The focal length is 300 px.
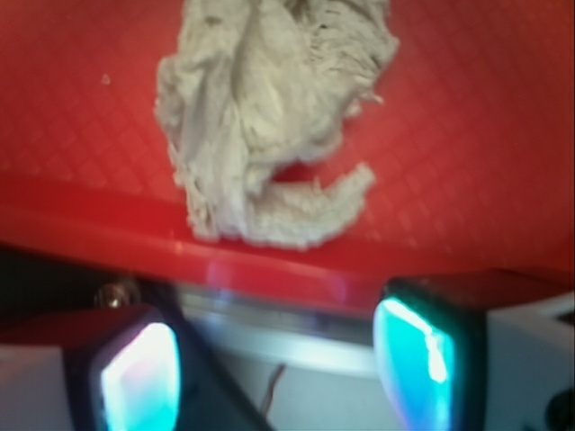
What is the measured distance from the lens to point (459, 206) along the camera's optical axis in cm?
9.4

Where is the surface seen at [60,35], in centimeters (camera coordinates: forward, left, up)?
(8.2, 7.1, 5.7)

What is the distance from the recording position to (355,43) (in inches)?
3.11

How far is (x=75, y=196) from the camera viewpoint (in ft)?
0.27

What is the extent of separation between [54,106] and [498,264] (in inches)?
5.92

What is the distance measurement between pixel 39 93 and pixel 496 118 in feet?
0.47

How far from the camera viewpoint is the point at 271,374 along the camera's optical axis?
0.307 feet

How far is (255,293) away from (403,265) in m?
0.04

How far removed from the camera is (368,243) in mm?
92

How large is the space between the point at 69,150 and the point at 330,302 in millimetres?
91

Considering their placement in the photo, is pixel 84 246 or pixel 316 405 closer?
pixel 84 246

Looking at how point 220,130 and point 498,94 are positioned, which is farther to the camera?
point 498,94

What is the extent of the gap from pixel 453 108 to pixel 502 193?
32 millimetres

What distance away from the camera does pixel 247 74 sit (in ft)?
0.21

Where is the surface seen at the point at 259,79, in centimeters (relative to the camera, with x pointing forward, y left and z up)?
(6.4, 0.6, 3.0)

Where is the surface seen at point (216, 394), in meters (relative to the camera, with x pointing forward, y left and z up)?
(0.081, 0.020, -0.051)

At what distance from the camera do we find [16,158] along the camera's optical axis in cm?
8.5

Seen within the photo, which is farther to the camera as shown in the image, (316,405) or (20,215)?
(316,405)

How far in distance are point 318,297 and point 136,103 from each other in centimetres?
7.8

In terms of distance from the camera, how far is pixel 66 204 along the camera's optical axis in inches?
3.14

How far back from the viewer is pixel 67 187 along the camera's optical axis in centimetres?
8.5
